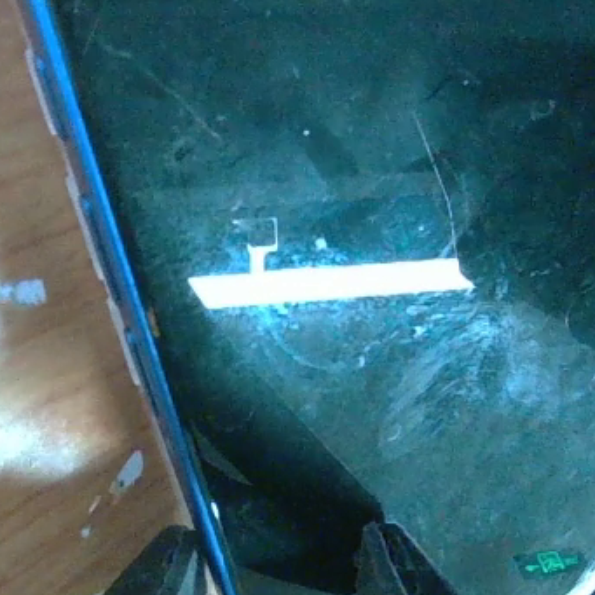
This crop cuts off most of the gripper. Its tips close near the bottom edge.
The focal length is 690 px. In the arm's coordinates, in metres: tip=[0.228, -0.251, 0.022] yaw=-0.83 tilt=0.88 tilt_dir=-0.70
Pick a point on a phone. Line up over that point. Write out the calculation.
Phone: pixel (365, 129)
Going straight down, the gripper lands at: (272, 561)
Gap right in the picture ≈ 0.010 m
Gap up in the picture ≈ 0.058 m
Picture right, in the arm's axes = (cos(yaw), sin(yaw)) = (cos(-0.83), sin(-0.83)) = (0.675, -0.738)
Picture up, in the arm's axes = (-sin(yaw), cos(yaw)) = (0.738, 0.675)
Move = gap right · picture right + gap up · picture up = 0.010 · (0.675, -0.738) + 0.058 · (0.738, 0.675) = (0.050, 0.032) m
New position = tip + move = (0.228, -0.251) + (0.050, 0.032) = (0.278, -0.219) m
Length of the move = √(0.050² + 0.032²) = 0.059 m
Lined up already (within 0.02 m)? 0.059 ≥ 0.02, so no
